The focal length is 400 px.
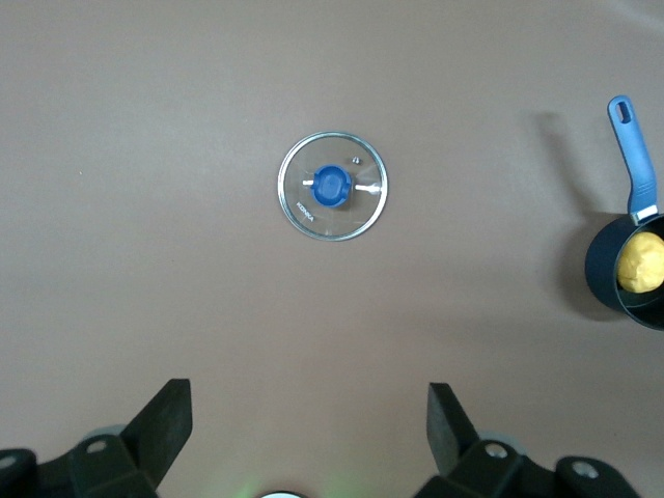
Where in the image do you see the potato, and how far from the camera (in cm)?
(641, 261), 58.0 cm

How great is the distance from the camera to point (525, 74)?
60.8 centimetres

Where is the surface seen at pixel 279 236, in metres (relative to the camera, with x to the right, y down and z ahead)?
(-0.090, -0.028, 0.651)

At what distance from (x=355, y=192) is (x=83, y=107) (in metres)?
0.45

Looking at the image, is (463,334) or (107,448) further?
(463,334)

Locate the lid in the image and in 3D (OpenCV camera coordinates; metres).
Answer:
(332, 187), at (-0.004, -0.095, 0.581)

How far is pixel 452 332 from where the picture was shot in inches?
26.08

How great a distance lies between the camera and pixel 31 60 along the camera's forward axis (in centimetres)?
62.7

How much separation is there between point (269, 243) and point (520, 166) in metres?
0.41

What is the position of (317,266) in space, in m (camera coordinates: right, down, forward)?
(-0.028, 0.021, 0.655)

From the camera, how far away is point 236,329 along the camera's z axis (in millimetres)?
673

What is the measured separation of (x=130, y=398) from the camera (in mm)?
696

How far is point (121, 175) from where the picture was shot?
0.65m

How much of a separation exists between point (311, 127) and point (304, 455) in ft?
1.83

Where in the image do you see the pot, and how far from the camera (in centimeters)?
(607,276), 57.8 centimeters

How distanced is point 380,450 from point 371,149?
0.51 metres

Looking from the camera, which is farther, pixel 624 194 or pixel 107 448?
pixel 624 194

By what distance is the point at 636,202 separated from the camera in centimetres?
54.8

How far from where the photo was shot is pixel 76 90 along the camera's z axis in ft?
2.07

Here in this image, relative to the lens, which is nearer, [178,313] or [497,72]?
[497,72]
